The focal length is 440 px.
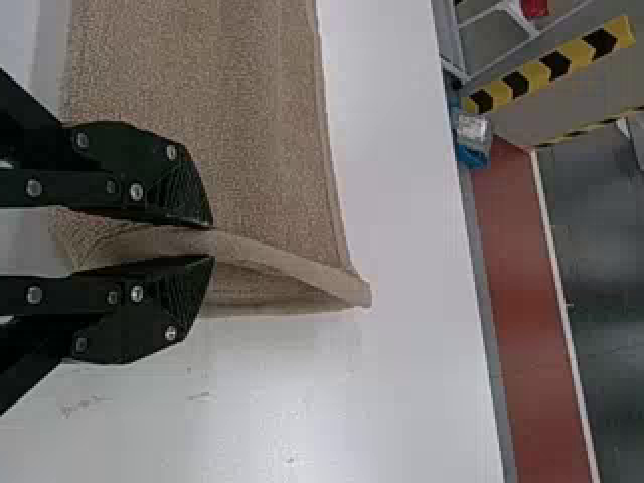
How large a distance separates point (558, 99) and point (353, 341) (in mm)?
2327

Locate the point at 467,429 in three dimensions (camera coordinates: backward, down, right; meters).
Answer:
(-0.343, 0.152, 0.118)

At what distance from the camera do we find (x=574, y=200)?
10.579 feet

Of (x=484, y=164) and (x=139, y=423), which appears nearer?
(x=139, y=423)

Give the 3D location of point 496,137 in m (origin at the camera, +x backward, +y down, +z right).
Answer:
(-2.472, -0.608, 1.020)

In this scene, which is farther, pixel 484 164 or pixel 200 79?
pixel 484 164

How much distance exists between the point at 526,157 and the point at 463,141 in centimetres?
95.7

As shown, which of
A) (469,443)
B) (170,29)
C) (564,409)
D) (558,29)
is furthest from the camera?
(564,409)

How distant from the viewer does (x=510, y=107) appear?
219.7cm

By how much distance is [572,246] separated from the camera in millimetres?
2938

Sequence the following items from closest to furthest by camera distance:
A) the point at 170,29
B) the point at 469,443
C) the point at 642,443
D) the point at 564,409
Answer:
1. the point at 170,29
2. the point at 469,443
3. the point at 564,409
4. the point at 642,443

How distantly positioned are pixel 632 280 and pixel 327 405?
466.7 centimetres

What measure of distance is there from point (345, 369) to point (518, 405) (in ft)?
6.59

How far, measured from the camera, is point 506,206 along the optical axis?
2.35 metres

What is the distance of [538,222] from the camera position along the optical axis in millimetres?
2615

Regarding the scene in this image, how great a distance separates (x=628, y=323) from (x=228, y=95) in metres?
4.22

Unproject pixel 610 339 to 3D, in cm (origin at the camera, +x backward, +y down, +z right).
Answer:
(-307.3, 73.2, 215.9)

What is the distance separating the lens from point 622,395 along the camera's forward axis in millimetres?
2967

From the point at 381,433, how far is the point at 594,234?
12.473ft

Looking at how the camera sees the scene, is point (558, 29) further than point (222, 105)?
Yes

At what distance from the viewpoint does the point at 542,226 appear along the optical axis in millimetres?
2649

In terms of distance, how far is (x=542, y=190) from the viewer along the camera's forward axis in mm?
2797

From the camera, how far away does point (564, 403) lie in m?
2.29
